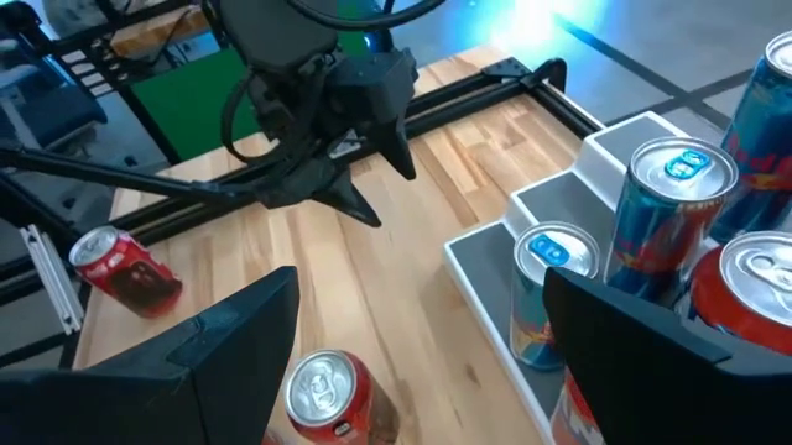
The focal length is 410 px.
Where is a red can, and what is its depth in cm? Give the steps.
Location: (114, 263)
Opposite edges: (83, 236), (169, 309)
Span in the image = sqrt((169 - 83)**2 + (309 - 236)**2) = 113 px
True span ~ 12.9 cm
Depth = focal length * true span / span in the image = 410 * 12.9 / 113 = 46.8 cm
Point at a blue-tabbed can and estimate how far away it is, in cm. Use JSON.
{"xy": [681, 178], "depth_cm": 22.5}
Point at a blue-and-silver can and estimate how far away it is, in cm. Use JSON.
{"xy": [553, 245], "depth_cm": 25.7}
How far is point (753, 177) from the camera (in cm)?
24.3
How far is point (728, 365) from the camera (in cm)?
5.9
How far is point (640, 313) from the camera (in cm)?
7.7
